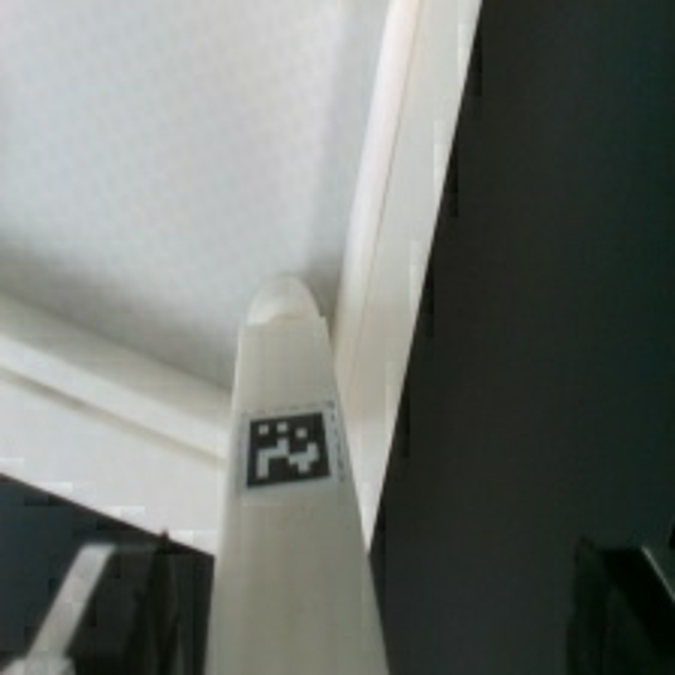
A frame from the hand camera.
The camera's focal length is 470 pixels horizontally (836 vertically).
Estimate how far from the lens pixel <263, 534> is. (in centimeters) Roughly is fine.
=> 10 centimetres.
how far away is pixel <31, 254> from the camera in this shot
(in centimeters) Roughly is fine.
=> 19 centimetres.
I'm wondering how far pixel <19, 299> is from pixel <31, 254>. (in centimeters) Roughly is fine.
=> 1 centimetre.
